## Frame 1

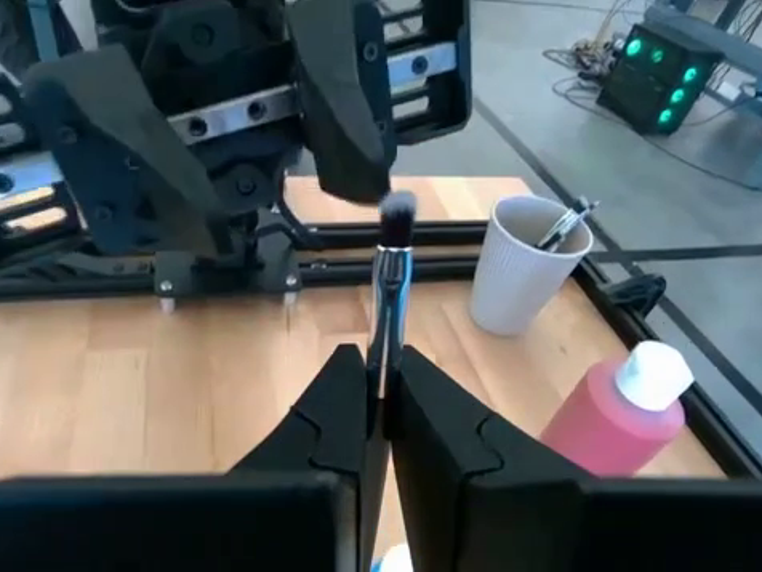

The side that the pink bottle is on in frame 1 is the right.
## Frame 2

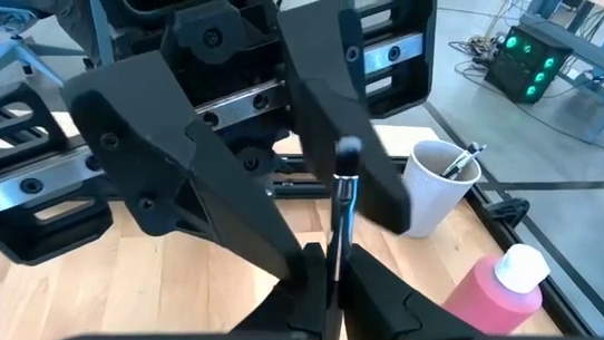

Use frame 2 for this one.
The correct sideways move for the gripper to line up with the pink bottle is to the right.
